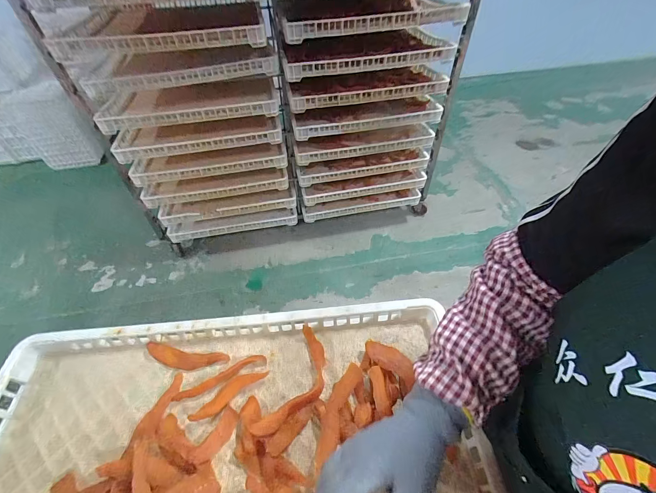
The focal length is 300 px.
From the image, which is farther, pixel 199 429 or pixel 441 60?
pixel 441 60

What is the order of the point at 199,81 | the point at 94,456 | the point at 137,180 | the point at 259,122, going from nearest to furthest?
1. the point at 94,456
2. the point at 199,81
3. the point at 259,122
4. the point at 137,180

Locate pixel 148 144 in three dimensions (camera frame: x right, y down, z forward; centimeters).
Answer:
(-57.5, -32.8, 95.7)

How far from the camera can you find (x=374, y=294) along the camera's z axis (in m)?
1.414

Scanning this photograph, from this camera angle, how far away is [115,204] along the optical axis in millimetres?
1465

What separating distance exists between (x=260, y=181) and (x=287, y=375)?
89.7cm

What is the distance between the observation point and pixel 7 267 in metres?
1.276

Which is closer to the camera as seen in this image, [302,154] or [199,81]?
[199,81]

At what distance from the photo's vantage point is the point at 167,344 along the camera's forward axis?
0.488 metres

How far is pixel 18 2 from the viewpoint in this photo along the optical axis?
2.281 feet

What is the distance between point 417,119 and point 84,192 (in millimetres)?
1549

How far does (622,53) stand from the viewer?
1.292 m

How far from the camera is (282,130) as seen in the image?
3.229 ft

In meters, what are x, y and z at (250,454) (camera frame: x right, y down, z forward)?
(-0.099, 0.266, 0.383)

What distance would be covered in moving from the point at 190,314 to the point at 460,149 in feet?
5.039

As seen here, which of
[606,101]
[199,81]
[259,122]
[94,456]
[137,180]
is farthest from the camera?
[606,101]

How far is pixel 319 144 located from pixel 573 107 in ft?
3.983

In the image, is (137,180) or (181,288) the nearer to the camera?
(137,180)

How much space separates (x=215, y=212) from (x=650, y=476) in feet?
4.378

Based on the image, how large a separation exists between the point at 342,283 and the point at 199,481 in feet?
3.732

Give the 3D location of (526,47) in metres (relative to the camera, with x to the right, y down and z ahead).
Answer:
(0.820, -0.821, 1.230)

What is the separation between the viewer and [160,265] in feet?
4.720

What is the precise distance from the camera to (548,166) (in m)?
1.377
